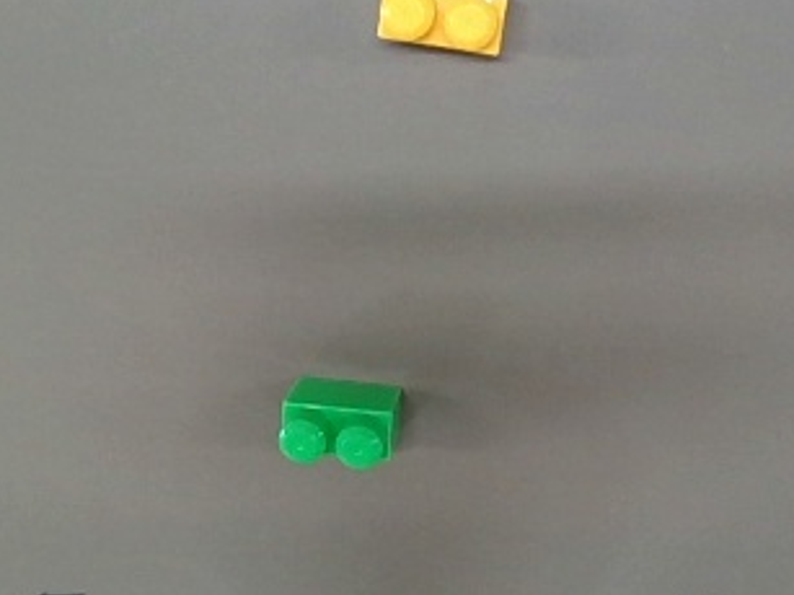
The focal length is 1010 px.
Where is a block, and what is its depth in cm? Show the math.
Pixel: (332, 415)
Opposite edges: (281, 417), (397, 428)
Size in pixels = √((397 - 281)² + (428 - 417)²) = 117 px
Real size ≈ 6.5 cm
Distance from the camera = focal length · real size / size in pixels = 1010 · 6.5 / 117 = 56.1 cm
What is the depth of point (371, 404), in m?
0.569
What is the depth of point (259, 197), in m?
0.569
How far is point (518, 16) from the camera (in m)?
0.532
